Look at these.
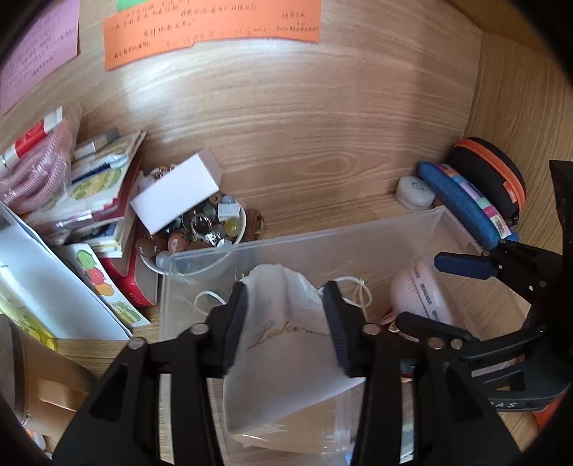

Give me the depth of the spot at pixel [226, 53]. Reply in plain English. Relative to the camera, the spot at pixel [226, 53] sits at a depth of 14.5 cm.
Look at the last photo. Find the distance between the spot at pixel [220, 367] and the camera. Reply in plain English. Along the camera's viewing axis, the spot at pixel [220, 367] is 6.6 cm out.
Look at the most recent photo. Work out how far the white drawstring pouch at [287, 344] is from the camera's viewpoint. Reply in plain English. The white drawstring pouch at [287, 344] sits 9.4 cm from the camera.
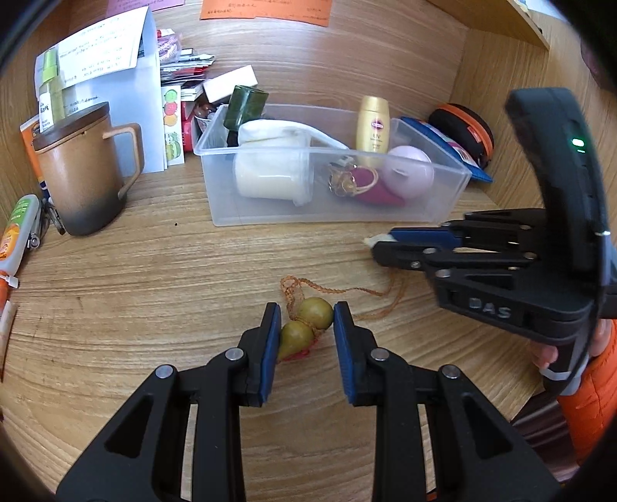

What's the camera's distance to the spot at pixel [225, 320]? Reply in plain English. The spot at pixel [225, 320] has a depth from the camera of 14.0 cm.
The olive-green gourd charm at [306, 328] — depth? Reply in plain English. The distance between the camera and the olive-green gourd charm at [306, 328] comes out to 11.1 cm.
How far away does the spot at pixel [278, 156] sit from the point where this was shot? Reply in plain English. The distance between the camera and the spot at pixel [278, 156] comes out to 15.8 cm.
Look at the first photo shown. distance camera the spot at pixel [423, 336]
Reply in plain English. Relative to the camera, the spot at pixel [423, 336] sits at a depth of 10.3 cm.
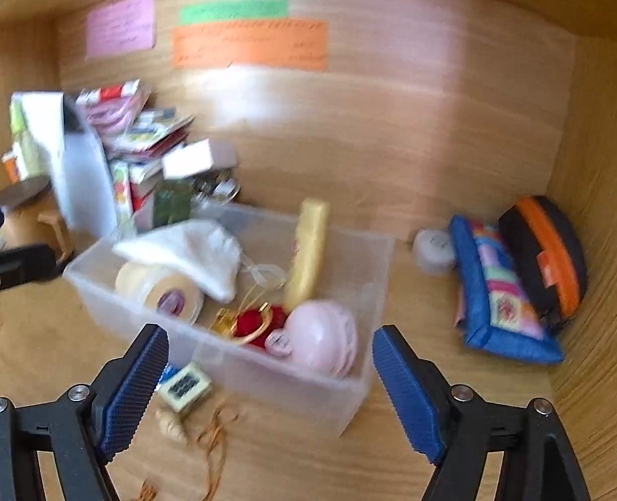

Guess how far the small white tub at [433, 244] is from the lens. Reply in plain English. The camera is separated from the small white tub at [433, 244] by 37.7 cm.
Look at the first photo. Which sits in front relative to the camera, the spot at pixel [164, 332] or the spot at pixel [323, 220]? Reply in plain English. When the spot at pixel [164, 332] and the spot at pixel [323, 220] are compared by distance to the camera, the closer is the spot at pixel [164, 332].
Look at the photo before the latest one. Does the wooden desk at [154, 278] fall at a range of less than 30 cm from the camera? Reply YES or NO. YES.
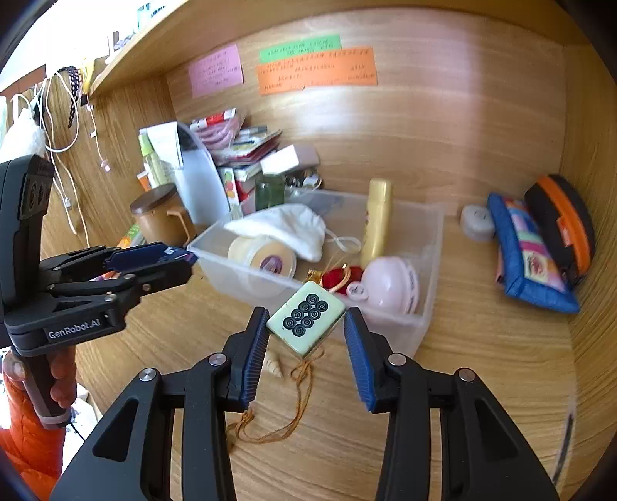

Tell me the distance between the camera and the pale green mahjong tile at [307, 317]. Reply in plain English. The pale green mahjong tile at [307, 317] is at a depth of 11.3 cm.
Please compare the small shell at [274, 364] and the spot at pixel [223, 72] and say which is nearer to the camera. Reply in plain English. The small shell at [274, 364] and the spot at pixel [223, 72] differ in depth, and the closer of them is the small shell at [274, 364].
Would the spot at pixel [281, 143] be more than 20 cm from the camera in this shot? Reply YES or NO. YES.
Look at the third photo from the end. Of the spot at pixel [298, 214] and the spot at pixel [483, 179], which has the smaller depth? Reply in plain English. Between the spot at pixel [298, 214] and the spot at pixel [483, 179], the one that comes first in depth is the spot at pixel [298, 214].
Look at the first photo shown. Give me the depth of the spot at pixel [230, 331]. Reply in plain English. The estimated depth of the spot at pixel [230, 331] from the camera is 8.5 cm.
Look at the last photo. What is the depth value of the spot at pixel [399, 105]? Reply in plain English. The spot at pixel [399, 105] lies at roughly 28.4 cm from the camera.
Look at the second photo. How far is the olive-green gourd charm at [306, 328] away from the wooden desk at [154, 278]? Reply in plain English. The direct distance between the olive-green gourd charm at [306, 328] and the wooden desk at [154, 278] works out to 12.2 cm.
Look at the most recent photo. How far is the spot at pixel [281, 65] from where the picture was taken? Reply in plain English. The spot at pixel [281, 65] is at a depth of 30.5 cm.
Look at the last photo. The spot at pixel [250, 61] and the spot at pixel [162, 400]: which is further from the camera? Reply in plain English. Between the spot at pixel [250, 61] and the spot at pixel [162, 400], the one lying at greater depth is the spot at pixel [250, 61].
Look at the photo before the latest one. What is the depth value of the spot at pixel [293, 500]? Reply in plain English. Looking through the camera, the spot at pixel [293, 500] is about 16.1 cm away.
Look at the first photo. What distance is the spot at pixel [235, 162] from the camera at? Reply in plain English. Measured from the camera, the spot at pixel [235, 162] is 22.6 cm away.
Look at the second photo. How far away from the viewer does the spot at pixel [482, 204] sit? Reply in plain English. The spot at pixel [482, 204] sits 33.5 cm from the camera.
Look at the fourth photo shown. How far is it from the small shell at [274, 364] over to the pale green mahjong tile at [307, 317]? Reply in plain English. From the small shell at [274, 364] to the pale green mahjong tile at [307, 317] it is 11.5 cm.
